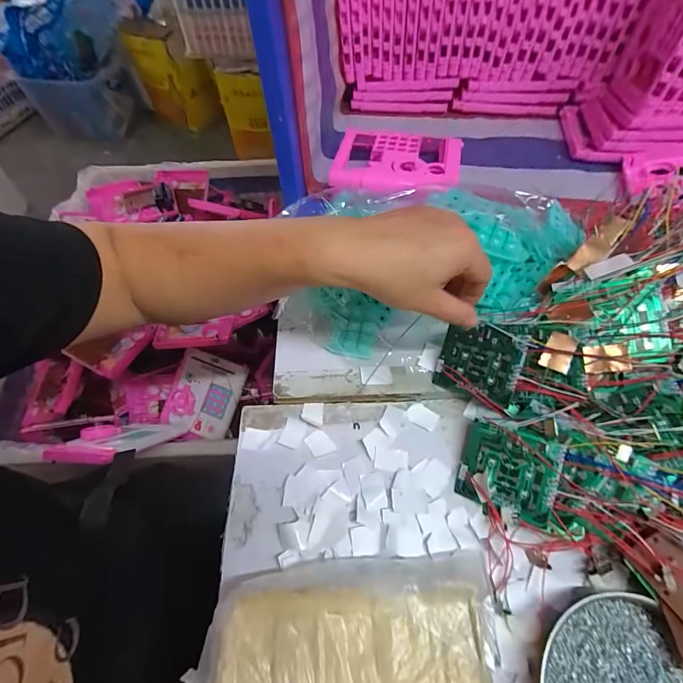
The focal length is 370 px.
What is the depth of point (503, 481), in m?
0.310
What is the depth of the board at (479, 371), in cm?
34.5
